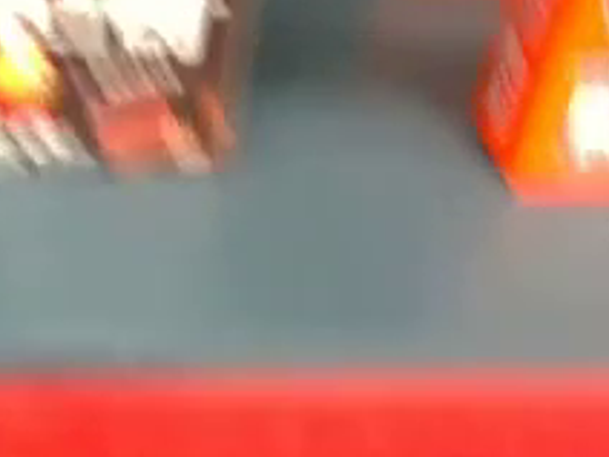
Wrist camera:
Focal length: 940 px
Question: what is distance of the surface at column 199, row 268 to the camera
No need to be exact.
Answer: ~28 cm

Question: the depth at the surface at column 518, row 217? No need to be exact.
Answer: ~33 cm

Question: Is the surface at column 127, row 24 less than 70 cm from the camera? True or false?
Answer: true

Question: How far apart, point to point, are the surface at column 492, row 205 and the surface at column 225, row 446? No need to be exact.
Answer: ~13 cm

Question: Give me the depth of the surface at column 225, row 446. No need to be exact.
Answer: ~26 cm

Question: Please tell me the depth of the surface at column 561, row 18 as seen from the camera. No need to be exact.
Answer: ~31 cm

